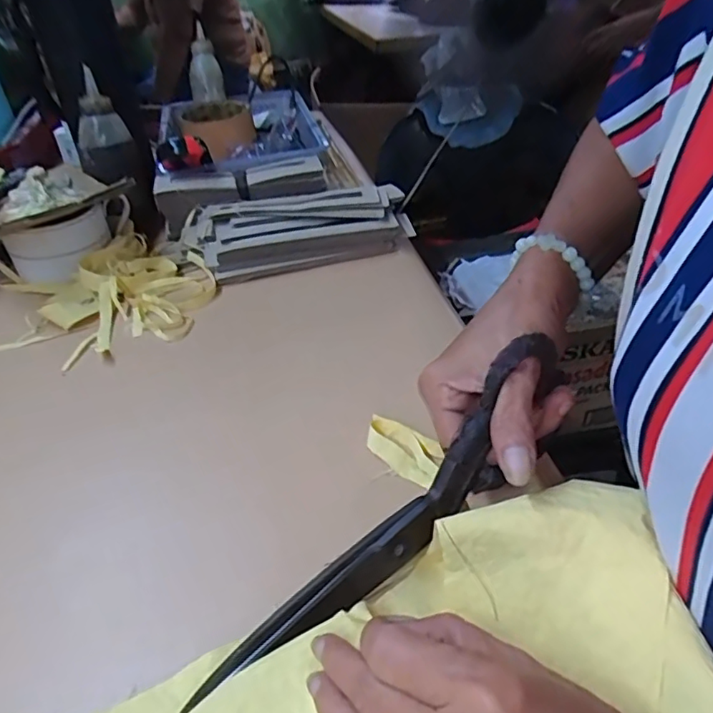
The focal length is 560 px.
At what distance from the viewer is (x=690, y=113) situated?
0.684ft

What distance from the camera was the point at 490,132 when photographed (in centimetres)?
93.5

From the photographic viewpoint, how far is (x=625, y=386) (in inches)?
8.58

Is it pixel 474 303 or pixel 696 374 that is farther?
pixel 474 303

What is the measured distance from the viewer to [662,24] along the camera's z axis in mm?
270

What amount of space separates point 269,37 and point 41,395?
8.142 ft

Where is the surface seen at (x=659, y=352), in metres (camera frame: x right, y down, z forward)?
(0.108, -0.001, 0.201)

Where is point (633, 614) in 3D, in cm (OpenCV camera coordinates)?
(11.1, 10.4, 22.6)

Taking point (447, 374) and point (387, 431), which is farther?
point (387, 431)

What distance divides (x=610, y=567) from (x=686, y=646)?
37 millimetres

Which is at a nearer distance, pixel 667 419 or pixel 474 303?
pixel 667 419

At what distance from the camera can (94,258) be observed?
474mm

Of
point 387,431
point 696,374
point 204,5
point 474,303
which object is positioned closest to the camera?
point 696,374

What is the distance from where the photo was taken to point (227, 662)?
235 mm

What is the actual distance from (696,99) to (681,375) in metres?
0.103

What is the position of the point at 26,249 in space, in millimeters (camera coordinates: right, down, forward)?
(-272, -88, 462)

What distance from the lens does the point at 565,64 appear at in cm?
144.6

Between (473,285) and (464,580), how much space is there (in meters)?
0.514

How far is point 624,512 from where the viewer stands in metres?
0.246

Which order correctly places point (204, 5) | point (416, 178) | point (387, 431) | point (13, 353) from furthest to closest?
point (204, 5) → point (416, 178) → point (13, 353) → point (387, 431)

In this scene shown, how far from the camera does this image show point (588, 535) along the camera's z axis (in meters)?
0.242

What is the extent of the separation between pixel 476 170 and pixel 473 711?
36.14 inches

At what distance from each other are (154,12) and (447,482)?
6.191ft
